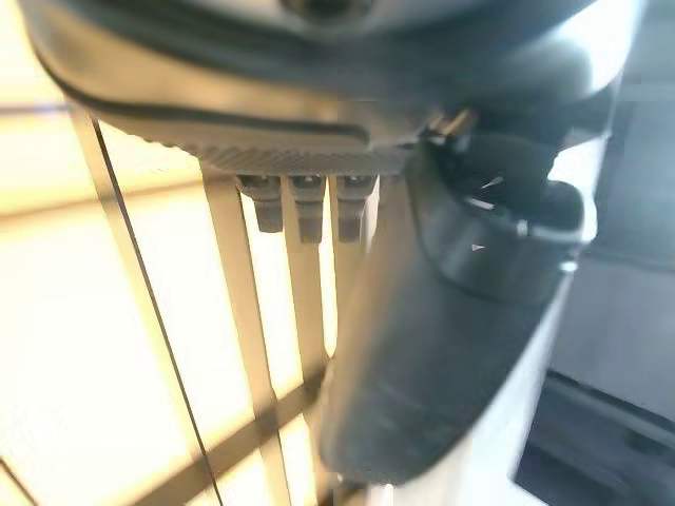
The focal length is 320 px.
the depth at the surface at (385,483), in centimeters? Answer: 6.9 cm
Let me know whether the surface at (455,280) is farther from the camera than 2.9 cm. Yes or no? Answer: yes
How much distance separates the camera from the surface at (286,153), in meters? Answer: 0.064 m
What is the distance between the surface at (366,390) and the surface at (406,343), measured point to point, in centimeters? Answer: 1.3 cm
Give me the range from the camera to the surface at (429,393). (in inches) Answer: 2.3 in
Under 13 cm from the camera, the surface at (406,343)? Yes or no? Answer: yes
